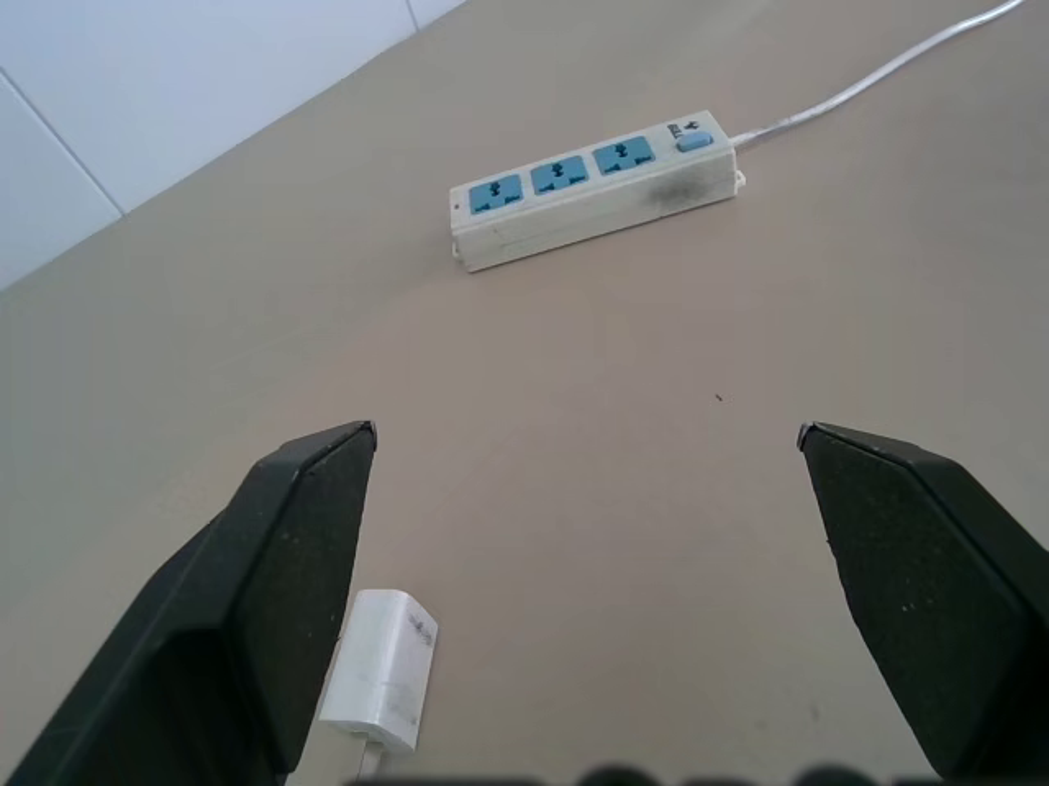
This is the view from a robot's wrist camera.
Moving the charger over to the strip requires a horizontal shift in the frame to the right.
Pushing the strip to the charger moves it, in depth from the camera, closer
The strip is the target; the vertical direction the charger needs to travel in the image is up.
